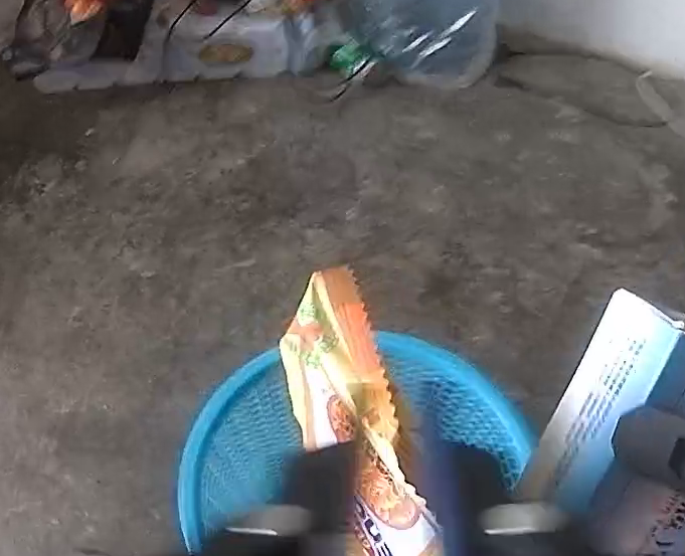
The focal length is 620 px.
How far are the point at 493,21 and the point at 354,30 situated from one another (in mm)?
248

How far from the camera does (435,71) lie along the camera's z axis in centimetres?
102.2

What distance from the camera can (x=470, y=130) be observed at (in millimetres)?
976

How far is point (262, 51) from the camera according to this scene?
3.221ft

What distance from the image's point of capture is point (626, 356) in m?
0.163

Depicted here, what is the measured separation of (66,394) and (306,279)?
33.1cm

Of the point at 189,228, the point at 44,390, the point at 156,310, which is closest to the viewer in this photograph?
the point at 44,390

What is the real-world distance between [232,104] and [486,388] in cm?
69.6

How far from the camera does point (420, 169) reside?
911 millimetres

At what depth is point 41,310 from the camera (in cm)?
72.7

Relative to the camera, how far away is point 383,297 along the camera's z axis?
77.1cm

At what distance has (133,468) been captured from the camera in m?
0.621

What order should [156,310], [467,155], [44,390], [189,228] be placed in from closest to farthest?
[44,390] → [156,310] → [189,228] → [467,155]

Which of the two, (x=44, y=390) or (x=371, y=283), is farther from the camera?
(x=371, y=283)

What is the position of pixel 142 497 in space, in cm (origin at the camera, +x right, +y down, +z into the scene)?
(-21.5, 23.2, 60.4)

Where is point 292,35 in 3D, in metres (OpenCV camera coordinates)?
(-0.089, -0.403, 0.978)

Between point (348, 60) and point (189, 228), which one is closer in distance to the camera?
point (189, 228)

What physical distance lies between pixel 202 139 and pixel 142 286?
0.907 ft

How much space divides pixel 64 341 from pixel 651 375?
69.9 cm

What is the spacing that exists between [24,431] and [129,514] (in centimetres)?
16.4

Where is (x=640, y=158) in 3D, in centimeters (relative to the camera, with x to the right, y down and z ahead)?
(51.5, -20.7, 97.2)

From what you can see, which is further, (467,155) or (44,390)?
(467,155)

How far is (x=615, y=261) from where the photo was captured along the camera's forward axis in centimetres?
83.1
